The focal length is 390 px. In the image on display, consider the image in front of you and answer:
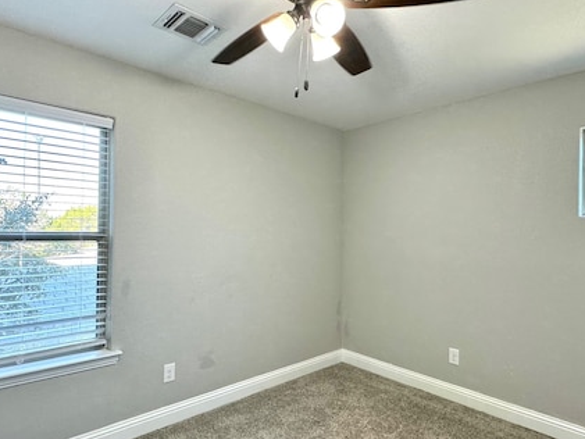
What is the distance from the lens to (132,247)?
242 cm

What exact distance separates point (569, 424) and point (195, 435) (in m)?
2.34

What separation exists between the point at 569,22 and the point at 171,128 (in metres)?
2.30

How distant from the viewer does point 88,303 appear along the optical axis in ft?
7.50

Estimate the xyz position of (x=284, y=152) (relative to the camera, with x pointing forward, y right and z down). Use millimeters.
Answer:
(3293, -74, -568)

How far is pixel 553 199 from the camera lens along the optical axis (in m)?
2.51

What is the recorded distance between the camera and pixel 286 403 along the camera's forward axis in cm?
284

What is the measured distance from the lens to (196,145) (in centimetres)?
273

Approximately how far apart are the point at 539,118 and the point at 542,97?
0.14 metres

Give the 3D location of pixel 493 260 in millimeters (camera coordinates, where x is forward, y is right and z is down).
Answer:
(2781, 1449, 299)

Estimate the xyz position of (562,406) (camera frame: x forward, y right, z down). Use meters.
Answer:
(2.42, 1.70, 1.19)

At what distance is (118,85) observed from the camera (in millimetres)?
2378

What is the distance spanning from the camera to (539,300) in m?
2.55

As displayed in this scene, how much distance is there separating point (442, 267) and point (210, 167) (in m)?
1.95

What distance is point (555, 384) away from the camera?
8.06ft

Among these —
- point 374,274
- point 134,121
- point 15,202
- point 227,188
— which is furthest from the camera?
point 374,274

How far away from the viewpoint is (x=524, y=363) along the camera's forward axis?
8.51 ft

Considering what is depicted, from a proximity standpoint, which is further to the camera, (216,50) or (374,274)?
(374,274)

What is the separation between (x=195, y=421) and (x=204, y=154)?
6.02 ft

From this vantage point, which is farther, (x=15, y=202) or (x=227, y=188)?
(x=227, y=188)

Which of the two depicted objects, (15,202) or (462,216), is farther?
(462,216)

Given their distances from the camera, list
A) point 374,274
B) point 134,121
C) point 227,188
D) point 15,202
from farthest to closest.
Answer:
point 374,274 → point 227,188 → point 134,121 → point 15,202

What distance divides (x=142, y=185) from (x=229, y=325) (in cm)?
121
